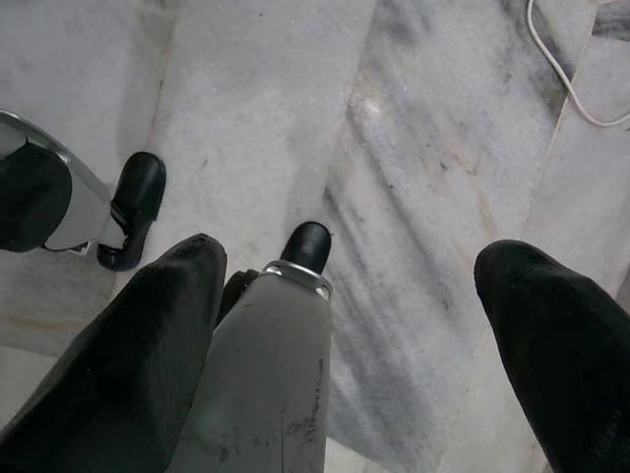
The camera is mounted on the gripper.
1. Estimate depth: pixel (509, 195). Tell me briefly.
In camera coordinates, pixel (509, 195) has a depth of 24.6 inches.
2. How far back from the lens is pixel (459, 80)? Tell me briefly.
Pixel (459, 80) has a depth from the camera of 24.0 inches.
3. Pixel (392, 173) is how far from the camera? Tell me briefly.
Measured from the camera, pixel (392, 173) is 24.6 inches away.
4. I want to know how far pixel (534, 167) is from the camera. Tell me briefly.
The range from the camera to pixel (534, 167) is 24.4 inches.
